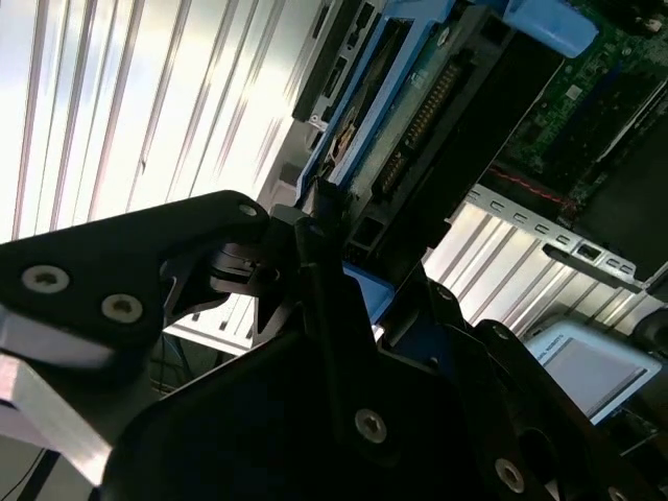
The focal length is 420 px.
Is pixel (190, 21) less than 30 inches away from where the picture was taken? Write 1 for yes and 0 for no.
1

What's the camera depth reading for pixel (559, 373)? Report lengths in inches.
23.8 inches.

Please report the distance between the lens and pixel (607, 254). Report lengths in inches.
13.1 inches.

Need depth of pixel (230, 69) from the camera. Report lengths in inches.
16.5 inches.

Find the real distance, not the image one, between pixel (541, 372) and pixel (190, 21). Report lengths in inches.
16.8 inches.

